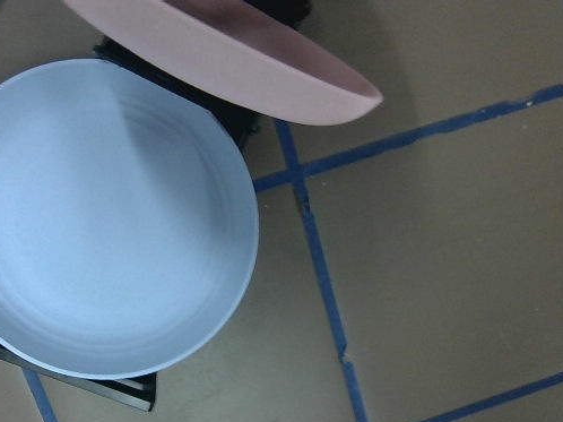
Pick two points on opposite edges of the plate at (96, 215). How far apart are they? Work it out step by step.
Physical span ≈ 19.0 cm
Opposite edges: (26, 358), (161, 88)
Span in pixels = √((161 − 26)² + (358 − 88)²) = 302 px
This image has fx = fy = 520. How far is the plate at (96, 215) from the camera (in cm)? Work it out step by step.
Depth = focal length × physical span ÷ span in pixels = 520 × 19.0 ÷ 302 = 32.7 cm
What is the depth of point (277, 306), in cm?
37.5
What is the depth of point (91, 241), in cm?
34.8
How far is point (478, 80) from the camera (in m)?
0.360
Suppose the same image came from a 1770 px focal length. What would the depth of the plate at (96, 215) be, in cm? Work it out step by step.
Depth = focal length × physical span ÷ span in pixels = 1770 × 19.0 ÷ 302 = 111.4 cm
